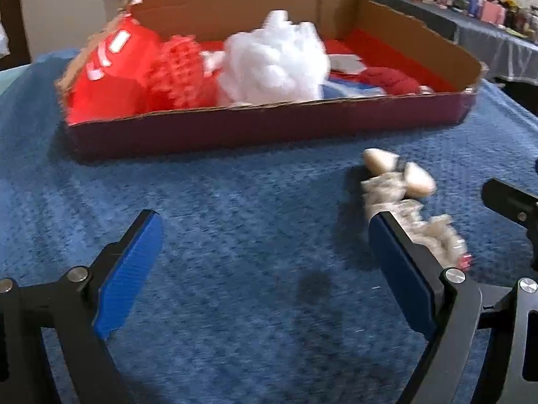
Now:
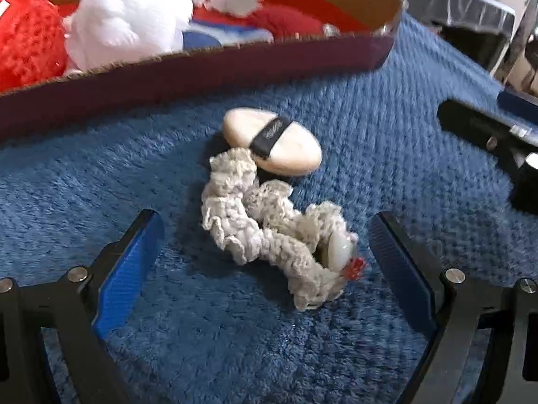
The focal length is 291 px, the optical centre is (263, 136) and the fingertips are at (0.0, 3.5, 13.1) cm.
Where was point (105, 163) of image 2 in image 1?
[263, 183]
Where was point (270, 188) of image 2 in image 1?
[407, 204]
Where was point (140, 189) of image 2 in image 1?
[297, 205]
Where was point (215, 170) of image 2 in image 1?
[375, 186]
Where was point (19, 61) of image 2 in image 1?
[173, 87]
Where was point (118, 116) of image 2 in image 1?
[265, 146]
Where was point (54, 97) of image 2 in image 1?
[219, 122]
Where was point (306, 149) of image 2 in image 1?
[425, 179]
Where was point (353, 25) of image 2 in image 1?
[443, 85]
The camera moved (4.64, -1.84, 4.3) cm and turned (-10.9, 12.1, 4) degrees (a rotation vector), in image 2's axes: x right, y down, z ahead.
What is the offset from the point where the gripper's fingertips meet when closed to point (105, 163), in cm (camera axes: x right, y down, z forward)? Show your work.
Same point in image 1: (263, 183)
Lens distortion: too large to triangulate
Estimated depth ≈ 13.9 cm
Right of the camera ≈ -8.5 cm
Down from the camera ≈ 1.5 cm
From the fingertips = (right, down, depth) - fingertips = (-8.5, 1.5, 13.9) - (0.0, 3.5, 13.1) = (-8.5, -2.0, 0.8) cm
Between the fingers? no
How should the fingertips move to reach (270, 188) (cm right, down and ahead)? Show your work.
Same point in image 1: (407, 204)
Lens distortion: too large to triangulate
Estimated depth ≈ 12.4 cm
Right of the camera = (x - centre x) * depth / focal length = (270 - 263) * 12.4 / 291 = 0.3 cm
Down from the camera = (y - centre y) * depth / focal length = (188 - 136) * 12.4 / 291 = 2.2 cm
From the fingertips = (right, down, depth) - fingertips = (0.3, 2.2, 12.4) - (0.0, 3.5, 13.1) = (0.3, -1.3, -0.7) cm
Between the fingers? maybe
